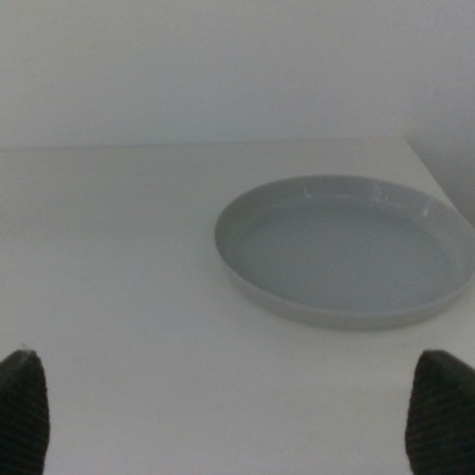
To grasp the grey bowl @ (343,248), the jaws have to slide right.
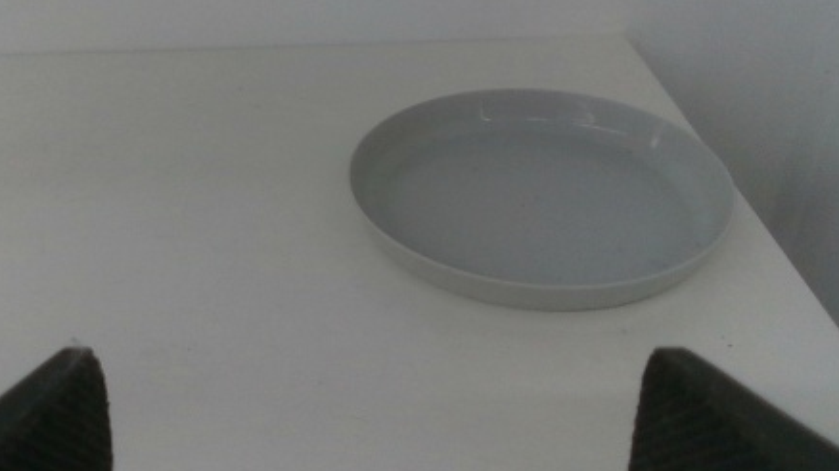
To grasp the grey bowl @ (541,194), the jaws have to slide right.
